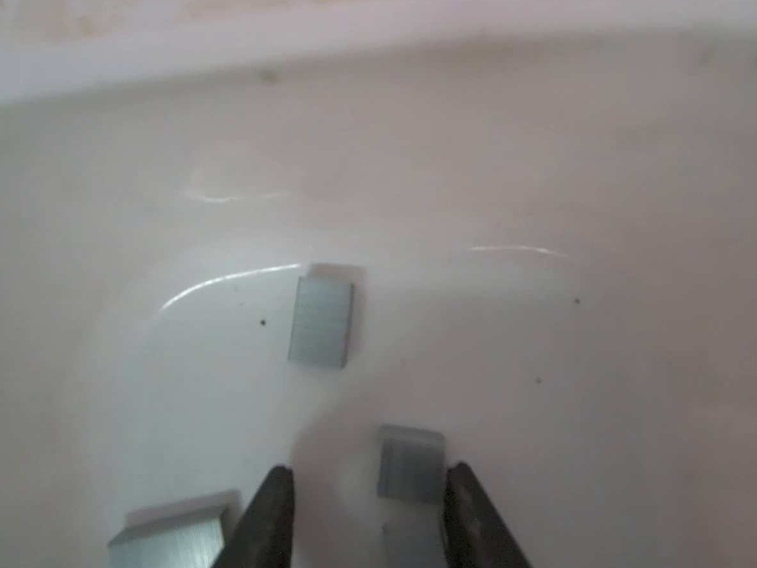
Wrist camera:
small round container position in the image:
Not found
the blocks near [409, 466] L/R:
Right
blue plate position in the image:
Blue plate not visible
